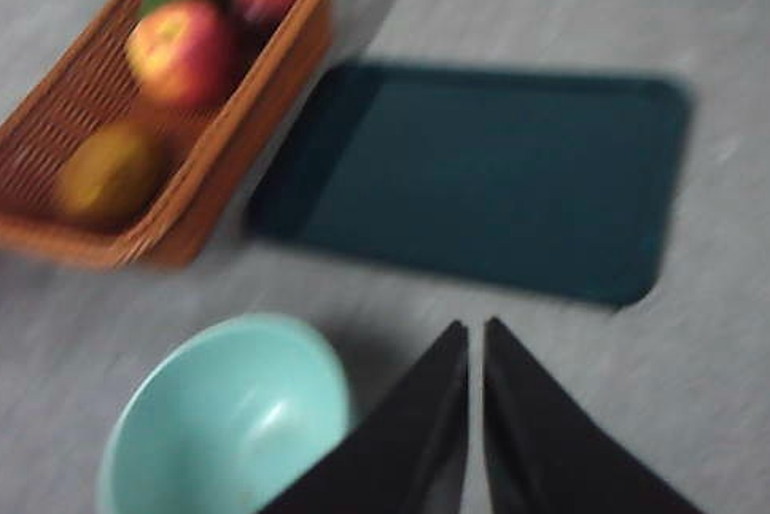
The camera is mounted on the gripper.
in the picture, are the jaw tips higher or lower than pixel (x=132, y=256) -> lower
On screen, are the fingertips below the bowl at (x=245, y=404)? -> no
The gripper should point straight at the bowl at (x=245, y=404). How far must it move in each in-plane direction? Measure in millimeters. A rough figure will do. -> left by 121 mm / down by 183 mm
